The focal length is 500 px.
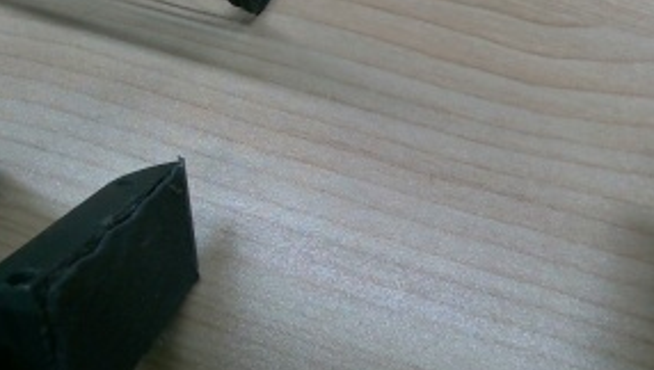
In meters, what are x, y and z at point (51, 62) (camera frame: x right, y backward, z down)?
(-0.066, -0.127, -0.030)

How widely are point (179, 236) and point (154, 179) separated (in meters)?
0.010

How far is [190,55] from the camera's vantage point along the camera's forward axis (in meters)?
0.124

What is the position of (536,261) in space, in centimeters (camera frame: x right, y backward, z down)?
(4.1, -9.4, 1.5)

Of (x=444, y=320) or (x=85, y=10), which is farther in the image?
(x=85, y=10)

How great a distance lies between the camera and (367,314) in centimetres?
9.5

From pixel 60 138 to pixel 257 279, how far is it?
57 millimetres

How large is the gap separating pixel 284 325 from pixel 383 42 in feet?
0.224

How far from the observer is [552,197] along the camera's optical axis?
9.9 cm

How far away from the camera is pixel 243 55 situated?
12.2 centimetres

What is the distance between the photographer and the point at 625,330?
0.087m

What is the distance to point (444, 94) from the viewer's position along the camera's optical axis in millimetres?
111

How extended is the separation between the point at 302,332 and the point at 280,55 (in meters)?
0.064

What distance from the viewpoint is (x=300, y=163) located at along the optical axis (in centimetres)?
10.9

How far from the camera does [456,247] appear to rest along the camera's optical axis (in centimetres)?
9.7

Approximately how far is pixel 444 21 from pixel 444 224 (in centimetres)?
5.3

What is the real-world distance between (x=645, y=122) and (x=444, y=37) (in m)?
0.050

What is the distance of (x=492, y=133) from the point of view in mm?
106

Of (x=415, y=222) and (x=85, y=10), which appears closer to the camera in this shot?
(x=415, y=222)

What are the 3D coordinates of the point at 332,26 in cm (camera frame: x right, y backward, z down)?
(0.2, -12.2, -4.0)

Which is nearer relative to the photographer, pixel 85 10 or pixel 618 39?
pixel 618 39
